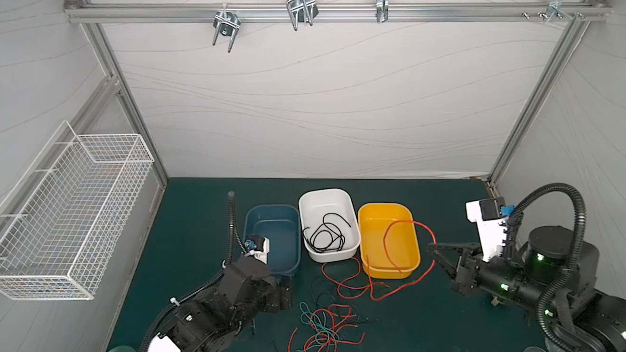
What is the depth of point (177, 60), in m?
0.927
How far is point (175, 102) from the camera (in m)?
1.020
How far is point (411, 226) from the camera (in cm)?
102.8
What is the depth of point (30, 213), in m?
0.642
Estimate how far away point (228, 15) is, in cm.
79.0
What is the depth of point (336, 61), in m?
0.932
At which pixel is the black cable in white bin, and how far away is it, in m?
(329, 237), 1.068 m
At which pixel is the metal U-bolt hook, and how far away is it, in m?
(302, 9), 0.780 m
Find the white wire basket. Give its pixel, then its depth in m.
(54, 235), 0.691 m
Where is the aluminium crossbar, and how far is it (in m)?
(73, 12), 0.780 m
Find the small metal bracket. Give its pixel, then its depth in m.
(382, 11), 0.796 m
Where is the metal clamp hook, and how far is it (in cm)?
(226, 22), 81.1 cm
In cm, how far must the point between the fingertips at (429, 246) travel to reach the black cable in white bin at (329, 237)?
48.8
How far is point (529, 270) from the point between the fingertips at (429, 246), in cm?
18.1
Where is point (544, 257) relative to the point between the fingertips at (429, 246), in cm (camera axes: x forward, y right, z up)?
-18.9, 7.7, 0.6
